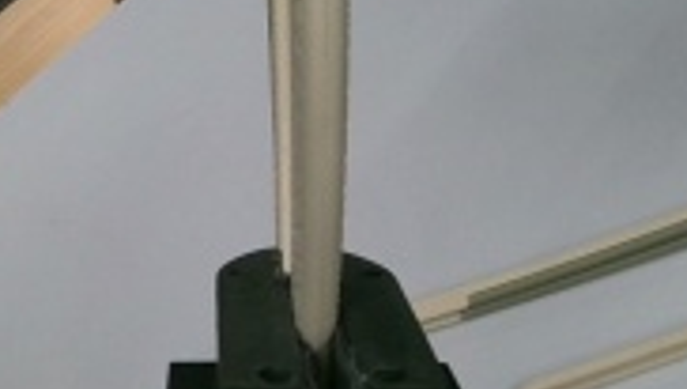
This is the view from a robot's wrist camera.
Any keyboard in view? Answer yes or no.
no
Find any bar. Give the pixel, then the depth in cm.
[303, 103], 8.2 centimeters
